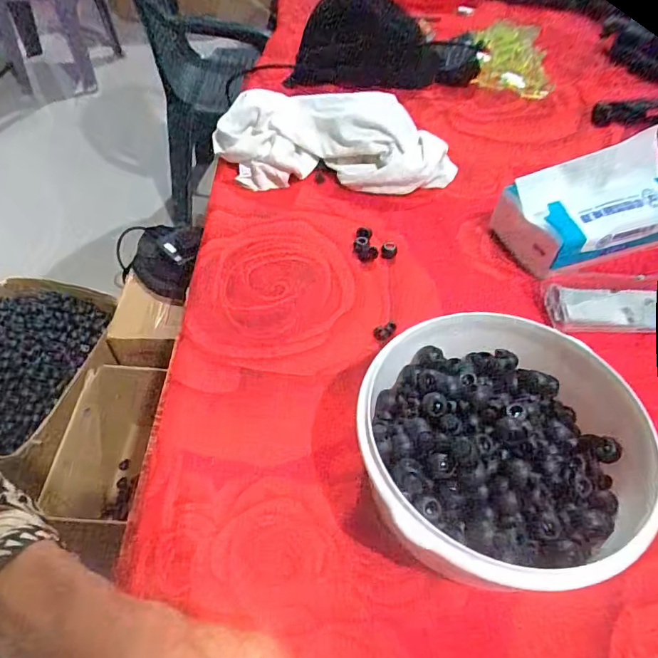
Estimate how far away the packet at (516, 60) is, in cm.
73.1
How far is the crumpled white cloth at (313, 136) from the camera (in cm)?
53.2
